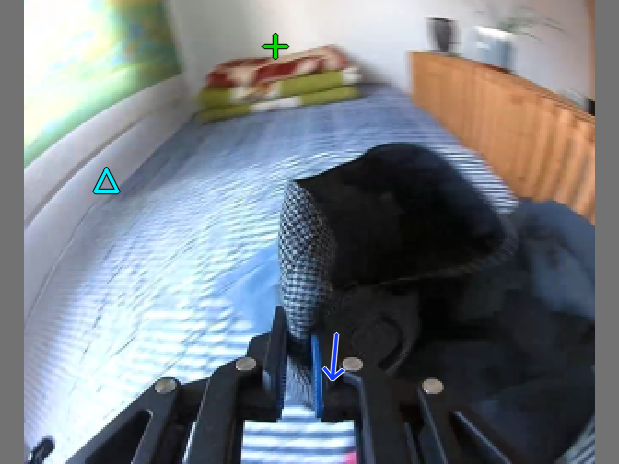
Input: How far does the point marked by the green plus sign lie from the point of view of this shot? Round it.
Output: 144 cm
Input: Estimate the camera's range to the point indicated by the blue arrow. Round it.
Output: 7 cm
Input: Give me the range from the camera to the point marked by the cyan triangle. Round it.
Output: 78 cm
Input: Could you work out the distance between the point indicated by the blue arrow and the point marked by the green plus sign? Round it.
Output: 192 cm
